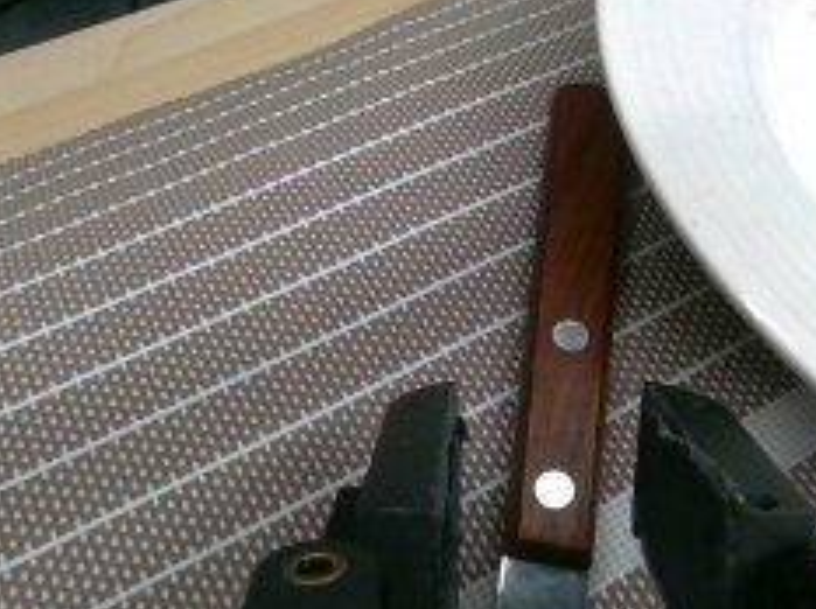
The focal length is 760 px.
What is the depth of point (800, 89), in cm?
15.0
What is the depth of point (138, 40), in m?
0.199
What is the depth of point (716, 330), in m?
0.138
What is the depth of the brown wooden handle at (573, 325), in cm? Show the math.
Actual size ≈ 1.2 cm
Endpoints: (532, 321), (612, 329)
Size in pixels = sqrt((612 - 532)^2 + (329 - 321)^2) = 80 px
Depth = focal length * actual size / size in pixels = 760 * 1.2 / 80 = 11.4 cm
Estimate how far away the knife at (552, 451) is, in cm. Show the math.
Actual size ≈ 1.0 cm
Endpoints: (517, 448), (597, 455)
Size in pixels = sqrt((597 - 517)^2 + (455 - 448)^2) = 80 px
Depth = focal length * actual size / size in pixels = 760 * 1.0 / 80 = 9.5 cm
